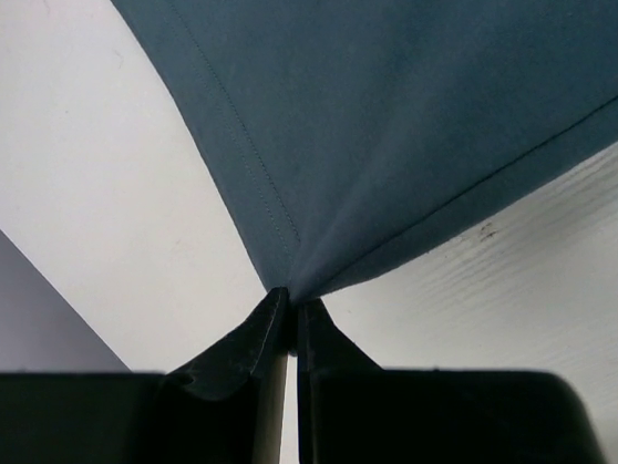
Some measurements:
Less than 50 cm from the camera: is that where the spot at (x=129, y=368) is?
yes
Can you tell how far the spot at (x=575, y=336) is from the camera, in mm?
about 191 mm
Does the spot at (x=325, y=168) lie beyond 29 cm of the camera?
no
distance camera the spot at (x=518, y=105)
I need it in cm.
about 15.5 cm
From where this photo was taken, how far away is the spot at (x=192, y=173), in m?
about 0.244 m
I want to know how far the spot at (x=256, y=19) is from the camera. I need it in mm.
about 195 mm
